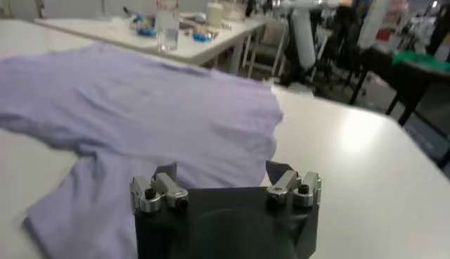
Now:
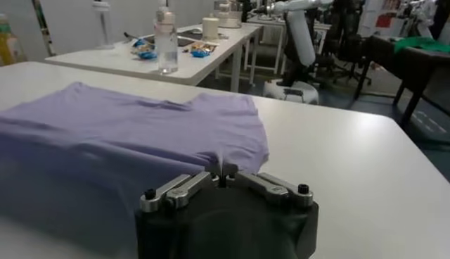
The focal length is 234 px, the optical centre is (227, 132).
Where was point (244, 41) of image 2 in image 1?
[246, 34]
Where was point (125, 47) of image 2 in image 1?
[123, 22]
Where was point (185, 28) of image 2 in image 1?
[188, 13]
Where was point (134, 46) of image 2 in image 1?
[133, 22]
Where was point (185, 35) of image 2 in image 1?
[187, 20]
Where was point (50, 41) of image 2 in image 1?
[42, 5]
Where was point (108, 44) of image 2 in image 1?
[105, 16]
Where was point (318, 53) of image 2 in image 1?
[318, 58]
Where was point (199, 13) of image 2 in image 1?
[203, 4]
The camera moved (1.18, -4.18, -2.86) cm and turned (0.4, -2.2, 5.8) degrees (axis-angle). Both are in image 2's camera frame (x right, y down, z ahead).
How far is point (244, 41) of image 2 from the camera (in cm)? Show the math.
Match in image 1: (246, 34)
Lens distortion: small
With the camera's turn undone = (246, 34) rotated by (-0.4, 2.2, -5.8) degrees = (245, 34)
Disparity in y = 34 - 41 = -7 px, too small to triangulate
Depth ≈ 174.2 cm
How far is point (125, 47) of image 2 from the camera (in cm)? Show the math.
Match in image 1: (123, 22)
Lens distortion: small
With the camera's turn undone = (123, 22) rotated by (-0.4, 2.2, -5.8) degrees = (124, 36)
Disparity in y = 36 - 47 = -11 px
Pixels from centre = 36 - 132 = -96 px
Depth = (focal length × move down - pixels from centre × move ahead) / disparity = (234 × (-4.18) - (-96) × (-2.86)) / (-11) = (-978.12 - 274.56) / (-11) = -1252.68 / (-11) = 113.9 cm
